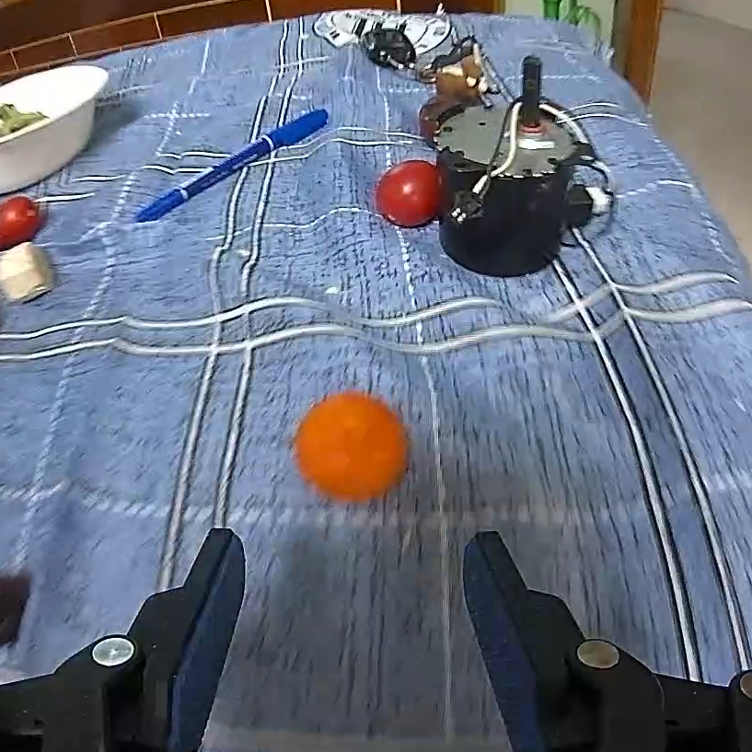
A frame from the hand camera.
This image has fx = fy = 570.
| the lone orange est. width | 3 centimetres |
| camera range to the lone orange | 16 centimetres |
